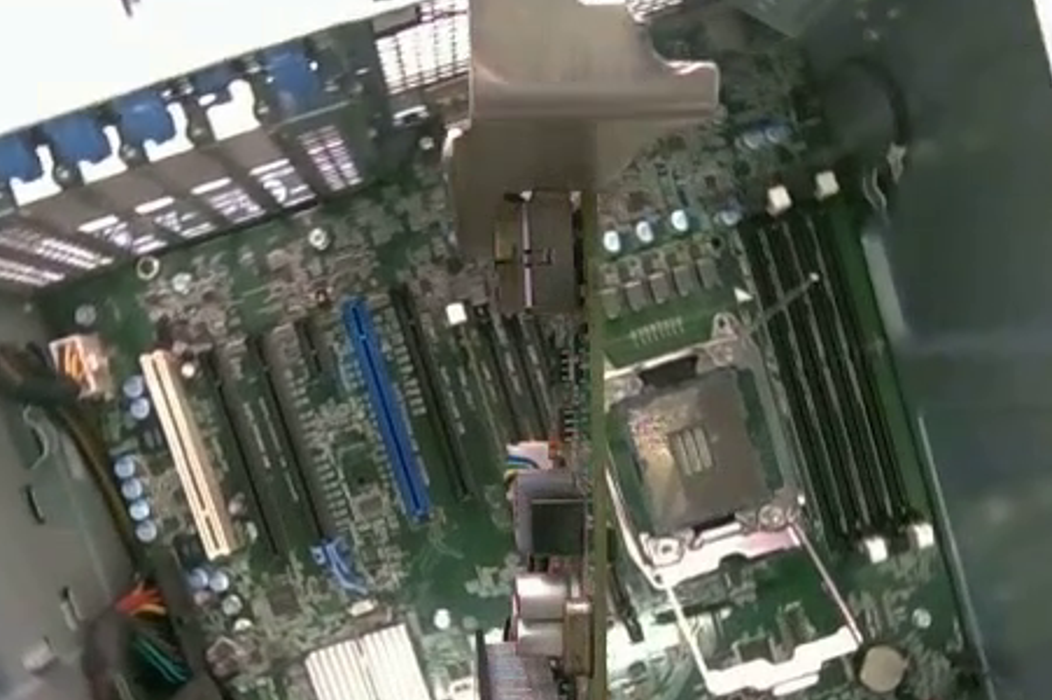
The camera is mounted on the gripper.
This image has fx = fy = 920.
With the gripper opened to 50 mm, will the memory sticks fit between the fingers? Yes
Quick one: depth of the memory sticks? 380 mm
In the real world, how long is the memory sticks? 138 mm
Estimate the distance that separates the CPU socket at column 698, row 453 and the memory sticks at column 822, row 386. 58 mm
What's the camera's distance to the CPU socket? 382 mm
